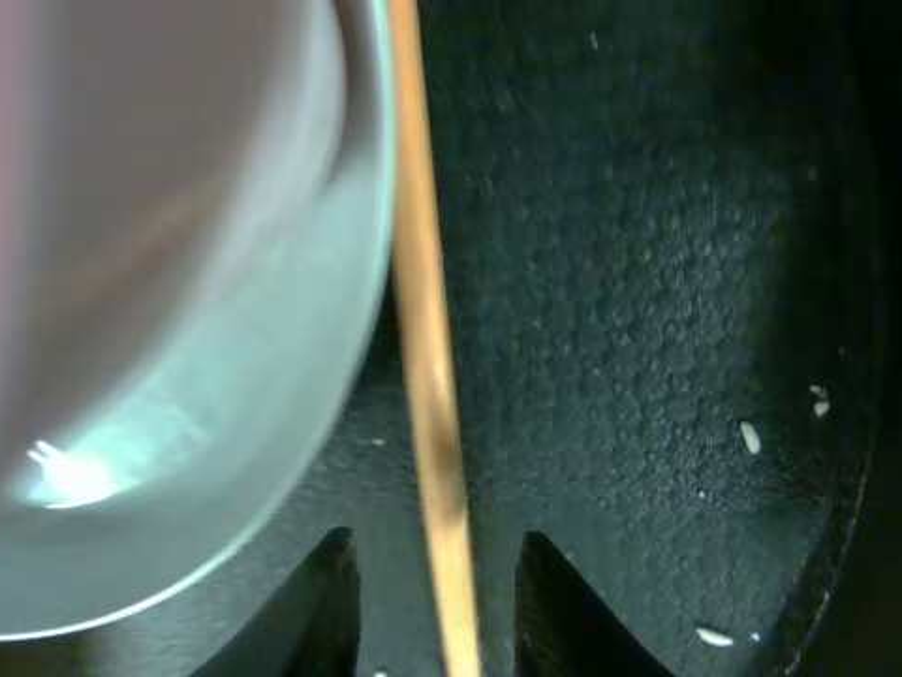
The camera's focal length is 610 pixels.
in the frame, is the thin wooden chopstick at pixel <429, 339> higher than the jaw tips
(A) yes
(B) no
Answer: (A) yes
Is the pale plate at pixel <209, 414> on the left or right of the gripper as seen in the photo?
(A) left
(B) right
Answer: (A) left
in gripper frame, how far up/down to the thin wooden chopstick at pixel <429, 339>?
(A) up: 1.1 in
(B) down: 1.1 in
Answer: (A) up: 1.1 in
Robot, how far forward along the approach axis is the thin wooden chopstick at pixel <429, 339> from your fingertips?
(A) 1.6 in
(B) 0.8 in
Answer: (B) 0.8 in
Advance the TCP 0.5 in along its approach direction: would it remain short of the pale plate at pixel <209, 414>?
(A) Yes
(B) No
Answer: (A) Yes
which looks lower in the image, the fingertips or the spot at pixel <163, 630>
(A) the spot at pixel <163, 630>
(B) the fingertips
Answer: (A) the spot at pixel <163, 630>
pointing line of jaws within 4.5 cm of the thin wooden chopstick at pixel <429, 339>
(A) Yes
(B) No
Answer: (A) Yes
